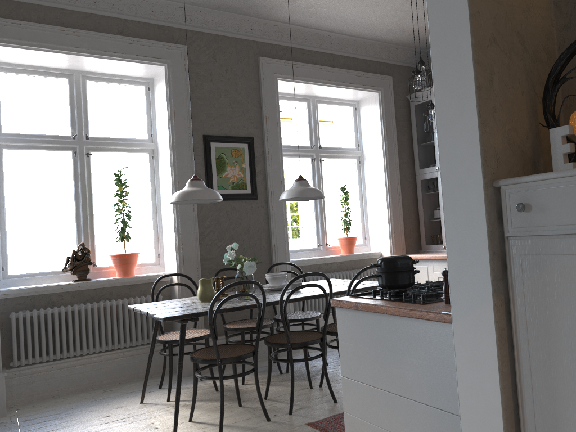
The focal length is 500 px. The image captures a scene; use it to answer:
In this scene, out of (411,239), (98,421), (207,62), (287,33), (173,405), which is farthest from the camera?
(411,239)

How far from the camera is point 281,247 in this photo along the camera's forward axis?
497 centimetres

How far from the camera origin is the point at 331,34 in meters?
5.35

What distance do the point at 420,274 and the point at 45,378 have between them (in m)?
3.65

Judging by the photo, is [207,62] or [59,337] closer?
[59,337]

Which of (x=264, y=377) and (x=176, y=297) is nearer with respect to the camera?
(x=264, y=377)

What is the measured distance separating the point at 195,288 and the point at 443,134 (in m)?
3.29

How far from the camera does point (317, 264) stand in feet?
18.0

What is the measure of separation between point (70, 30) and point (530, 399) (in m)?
4.19

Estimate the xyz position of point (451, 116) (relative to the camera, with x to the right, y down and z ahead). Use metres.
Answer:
(0.47, -0.33, 1.64)

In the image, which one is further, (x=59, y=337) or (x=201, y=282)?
(x=59, y=337)

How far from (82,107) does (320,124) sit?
246 inches

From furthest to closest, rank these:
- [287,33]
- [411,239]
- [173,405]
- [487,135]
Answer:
[411,239] > [287,33] > [173,405] > [487,135]

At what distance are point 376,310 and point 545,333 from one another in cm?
75

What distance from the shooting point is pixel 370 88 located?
18.9 ft

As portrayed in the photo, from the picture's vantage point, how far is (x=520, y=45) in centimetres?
170

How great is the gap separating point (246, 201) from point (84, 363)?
1.98 meters

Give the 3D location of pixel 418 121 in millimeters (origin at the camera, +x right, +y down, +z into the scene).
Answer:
(1300, -1121, 5928)

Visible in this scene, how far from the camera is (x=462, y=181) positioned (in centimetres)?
162

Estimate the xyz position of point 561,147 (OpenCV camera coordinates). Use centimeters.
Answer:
(75, -21, 148)

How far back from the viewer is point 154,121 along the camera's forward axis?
478 centimetres

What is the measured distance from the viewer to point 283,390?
3775 millimetres

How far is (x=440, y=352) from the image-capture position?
1.80 m
